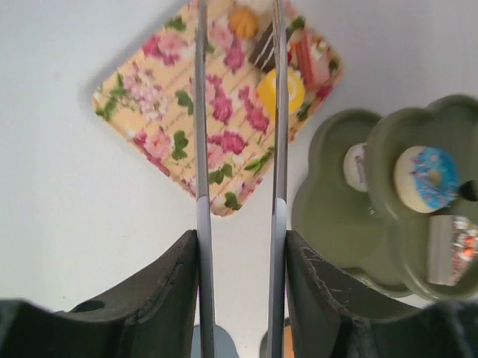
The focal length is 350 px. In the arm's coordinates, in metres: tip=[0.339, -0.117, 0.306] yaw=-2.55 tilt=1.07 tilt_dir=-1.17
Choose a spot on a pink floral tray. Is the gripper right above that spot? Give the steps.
Pink floral tray: pixel (142, 98)
Where the gripper would land: (165, 248)
Error right in the image ≈ -0.035 m
Error up in the image ≈ 0.178 m
Image right, in the arm's axes = (cos(yaw), sin(yaw)) = (cos(-2.55), sin(-2.55)) = (-0.830, -0.558)
Image up, in the arm's axes = (-sin(yaw), cos(yaw)) = (0.558, -0.830)
Move = error right × image right + error up × image up = -0.035 × (-0.830, -0.558) + 0.178 × (0.558, -0.830) = (0.128, -0.128) m
Goal = tip + move = (0.339, -0.117) + (0.128, -0.128) = (0.467, -0.245) m
Length of the move = √(0.128² + (-0.128)²) = 0.181 m
Lined up (within 0.02 m)? 0.181 ≥ 0.02, so no
